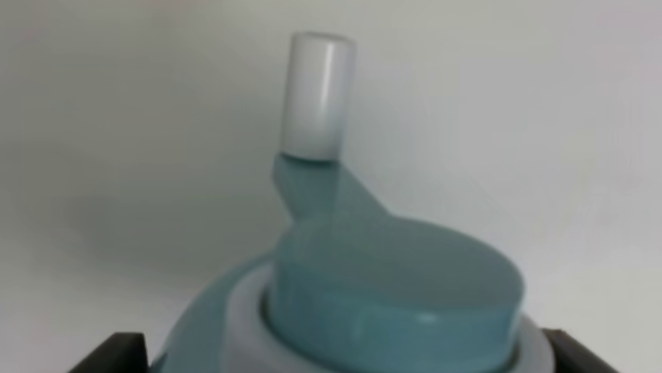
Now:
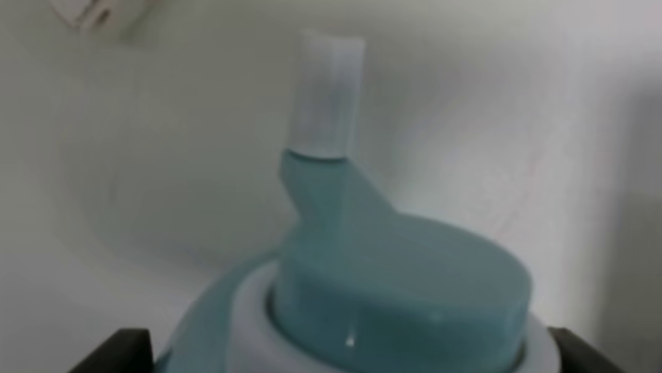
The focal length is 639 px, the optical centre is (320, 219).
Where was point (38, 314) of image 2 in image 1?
out of view
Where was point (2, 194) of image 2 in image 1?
out of view
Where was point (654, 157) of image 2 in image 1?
out of view
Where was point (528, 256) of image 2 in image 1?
out of view
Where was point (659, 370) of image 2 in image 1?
out of view
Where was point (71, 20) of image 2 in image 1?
out of view
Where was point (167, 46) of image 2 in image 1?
out of view
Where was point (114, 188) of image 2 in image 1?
out of view
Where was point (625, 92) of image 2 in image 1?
out of view
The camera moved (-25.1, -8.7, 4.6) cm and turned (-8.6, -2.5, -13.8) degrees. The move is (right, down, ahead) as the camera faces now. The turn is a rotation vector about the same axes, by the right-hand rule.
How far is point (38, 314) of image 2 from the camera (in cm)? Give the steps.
Same point in image 1: out of view, so can't triangulate
Depth by eye: about 20.2 cm
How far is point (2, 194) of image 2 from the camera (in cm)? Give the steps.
Same point in image 1: out of view, so can't triangulate
Depth by eye: about 19.3 cm
